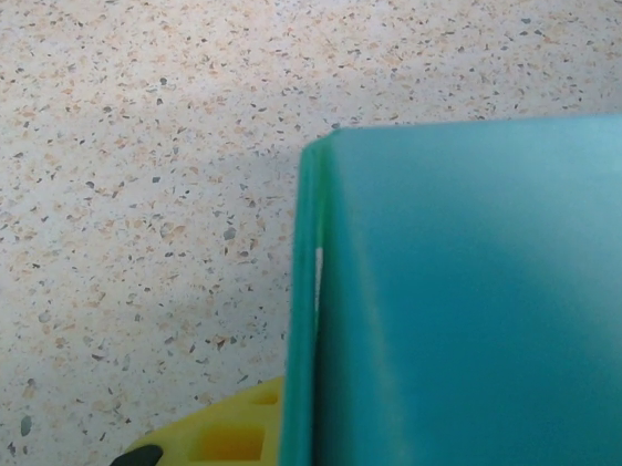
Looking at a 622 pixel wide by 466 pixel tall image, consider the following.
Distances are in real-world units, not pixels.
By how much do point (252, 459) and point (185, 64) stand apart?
0.18 meters

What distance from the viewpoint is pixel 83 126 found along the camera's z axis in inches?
7.10

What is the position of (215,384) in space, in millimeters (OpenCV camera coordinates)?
(-29, 47, 131)

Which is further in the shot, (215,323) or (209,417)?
(215,323)

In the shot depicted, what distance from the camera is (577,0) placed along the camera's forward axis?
21.0 cm

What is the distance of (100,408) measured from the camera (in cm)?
12.8

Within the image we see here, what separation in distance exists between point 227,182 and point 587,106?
0.495ft

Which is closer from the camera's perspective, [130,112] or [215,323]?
[215,323]

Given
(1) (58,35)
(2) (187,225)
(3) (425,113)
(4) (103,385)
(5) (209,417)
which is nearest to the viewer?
(5) (209,417)

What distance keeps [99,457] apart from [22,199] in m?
0.10

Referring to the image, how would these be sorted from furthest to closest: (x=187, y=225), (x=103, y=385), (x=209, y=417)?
(x=187, y=225), (x=103, y=385), (x=209, y=417)

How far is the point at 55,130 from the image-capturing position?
0.590 feet

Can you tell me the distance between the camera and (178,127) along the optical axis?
17.9cm

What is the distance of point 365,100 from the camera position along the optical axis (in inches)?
7.20

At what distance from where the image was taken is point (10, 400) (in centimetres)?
13.0

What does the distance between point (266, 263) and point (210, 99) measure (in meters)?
0.08

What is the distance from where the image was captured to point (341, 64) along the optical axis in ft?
0.63

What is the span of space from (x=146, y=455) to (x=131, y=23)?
0.689 feet

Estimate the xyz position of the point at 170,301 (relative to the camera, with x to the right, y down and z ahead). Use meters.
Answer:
(-0.047, 0.023, 0.144)

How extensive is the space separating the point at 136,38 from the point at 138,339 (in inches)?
5.72

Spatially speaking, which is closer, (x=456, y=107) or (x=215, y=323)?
(x=215, y=323)

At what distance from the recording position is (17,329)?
14.1 centimetres

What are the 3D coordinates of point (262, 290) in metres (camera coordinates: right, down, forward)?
(-0.016, 0.019, 0.145)
